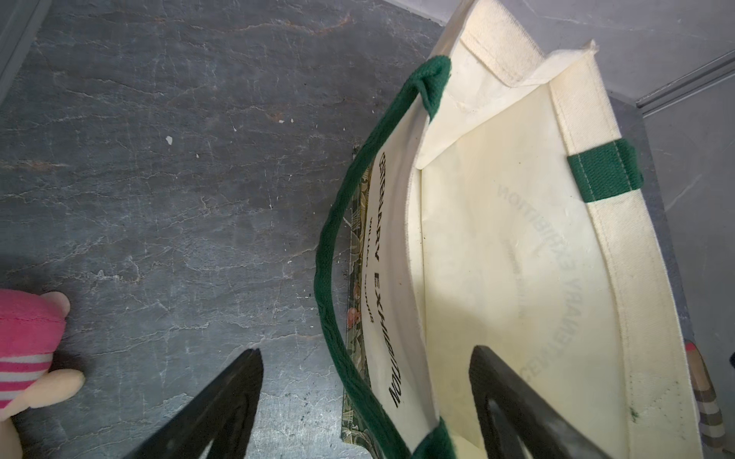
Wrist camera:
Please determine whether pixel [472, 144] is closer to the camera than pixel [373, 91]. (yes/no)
yes
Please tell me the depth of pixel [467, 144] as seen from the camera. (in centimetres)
26.6
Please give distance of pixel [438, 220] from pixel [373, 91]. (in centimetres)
22.3
